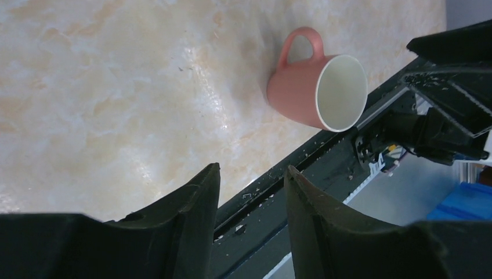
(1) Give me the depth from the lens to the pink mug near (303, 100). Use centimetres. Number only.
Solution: 26.6
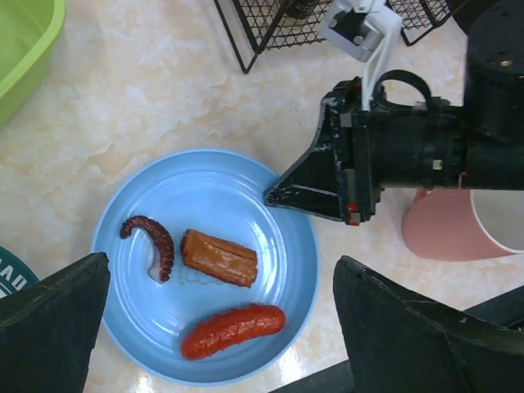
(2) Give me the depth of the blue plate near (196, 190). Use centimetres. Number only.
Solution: 35.8
